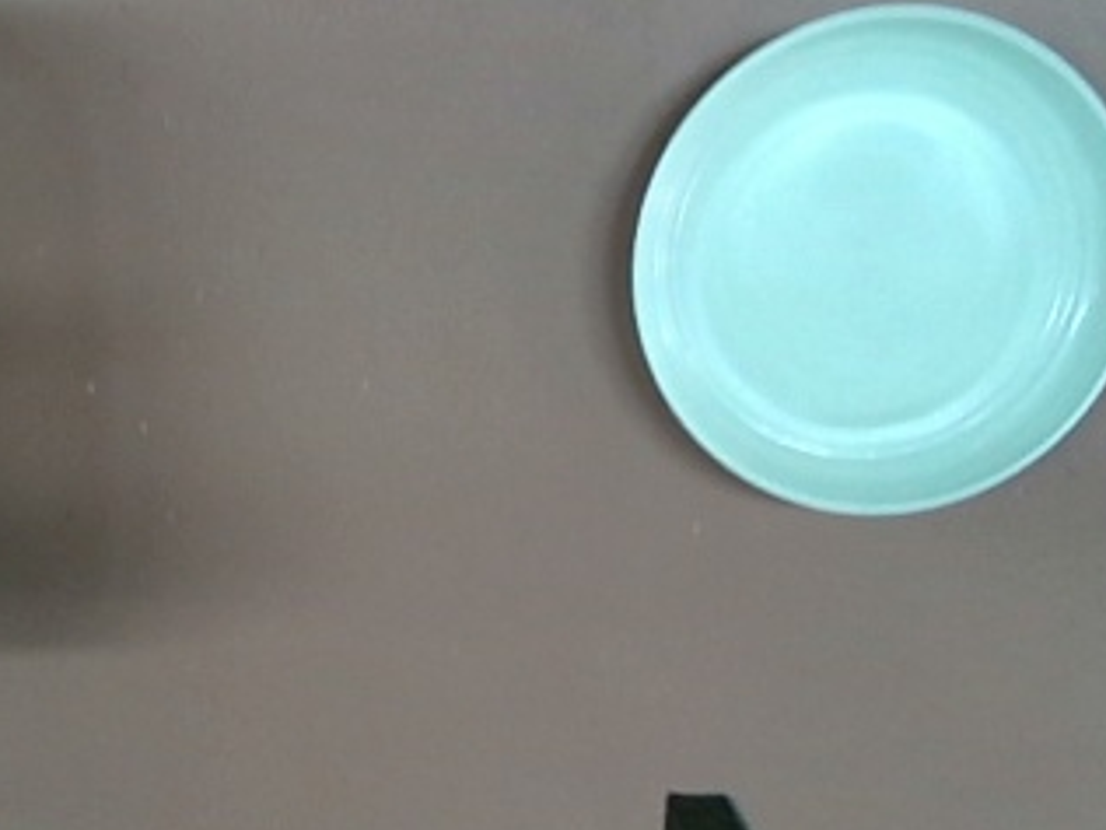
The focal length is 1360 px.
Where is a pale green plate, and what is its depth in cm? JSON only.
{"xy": [894, 218], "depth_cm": 53.9}
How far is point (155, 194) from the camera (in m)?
0.553
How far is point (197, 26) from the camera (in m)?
0.541
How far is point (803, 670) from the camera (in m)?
0.578
